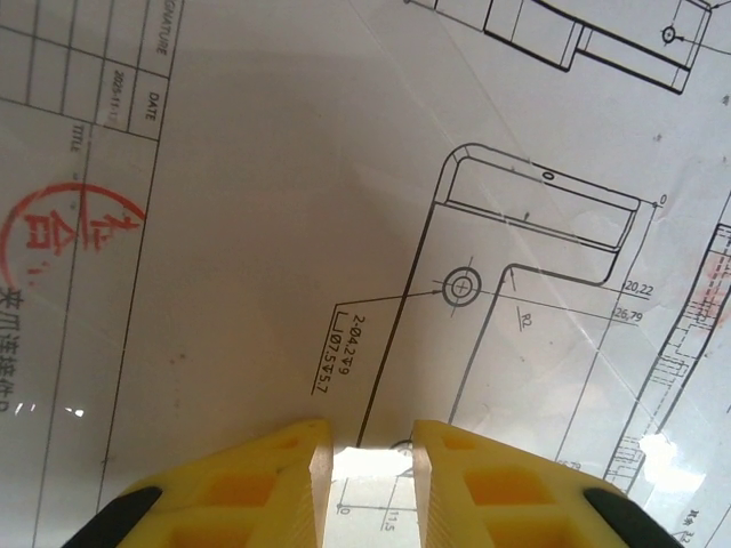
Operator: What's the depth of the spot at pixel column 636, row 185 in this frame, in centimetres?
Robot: 9.6 centimetres
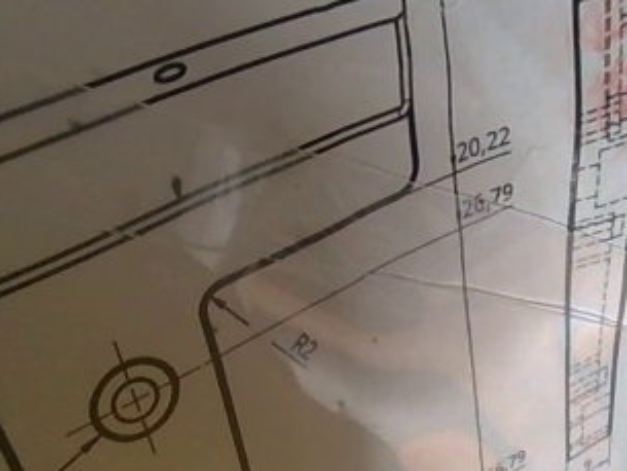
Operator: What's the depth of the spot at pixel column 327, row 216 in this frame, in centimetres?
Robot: 7.9 centimetres
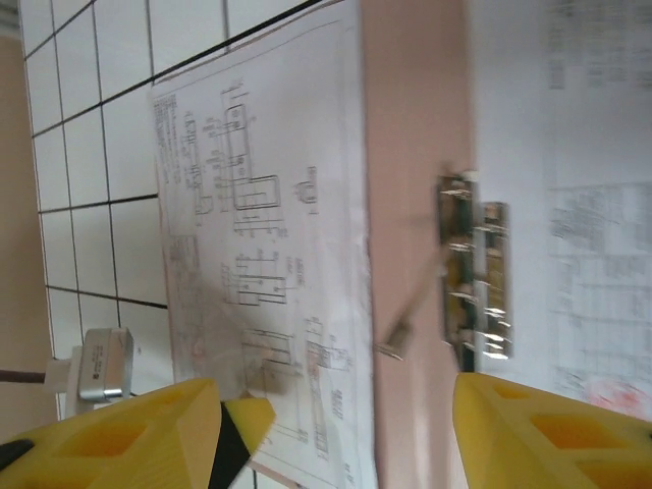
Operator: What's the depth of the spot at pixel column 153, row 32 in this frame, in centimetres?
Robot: 33.5 centimetres
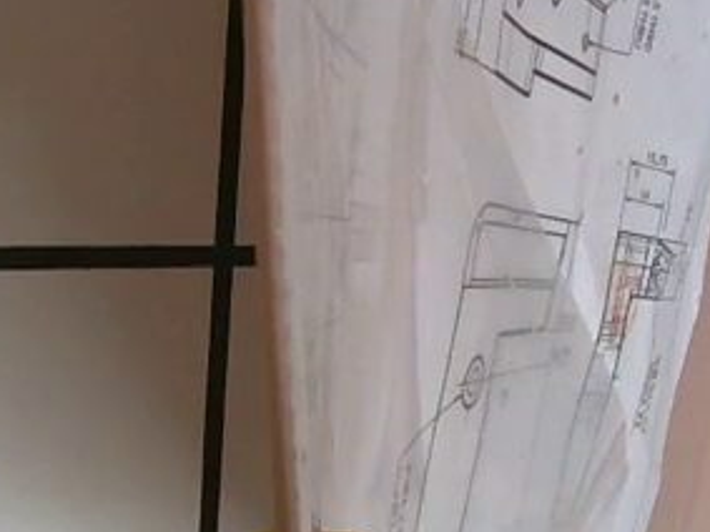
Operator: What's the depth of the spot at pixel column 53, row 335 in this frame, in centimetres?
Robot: 16.7 centimetres
